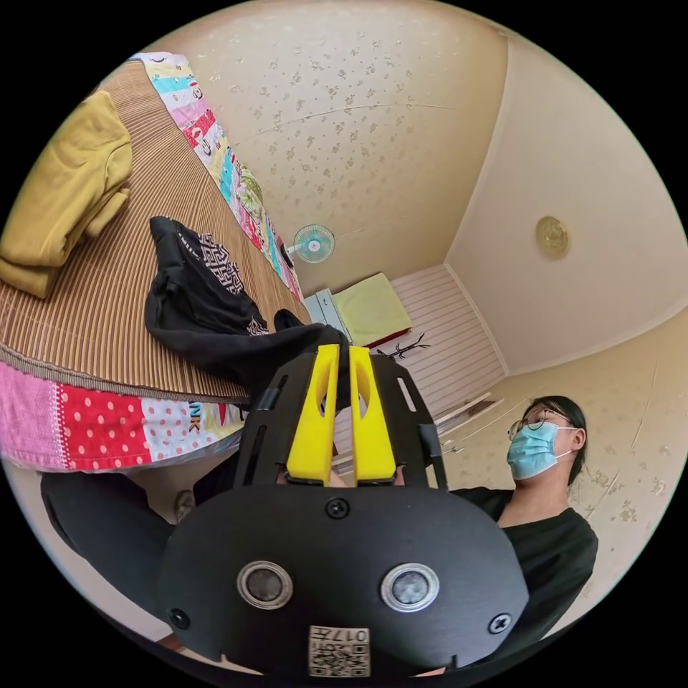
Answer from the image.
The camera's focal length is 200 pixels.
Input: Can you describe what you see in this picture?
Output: A black gripper with yellow fingers is in front of a bed with folded mustard clothing and a black garment on it, while a person wearing glasses and a face mask is to the right in a room with patterned wallpaper.
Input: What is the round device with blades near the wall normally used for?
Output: Blowing air to cool people
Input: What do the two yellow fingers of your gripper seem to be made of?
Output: Plastic
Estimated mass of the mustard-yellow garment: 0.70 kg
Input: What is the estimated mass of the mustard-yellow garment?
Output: 0.70 kg
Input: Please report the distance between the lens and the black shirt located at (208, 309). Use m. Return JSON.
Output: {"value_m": 0.38}
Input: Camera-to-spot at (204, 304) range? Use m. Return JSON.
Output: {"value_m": 0.37}
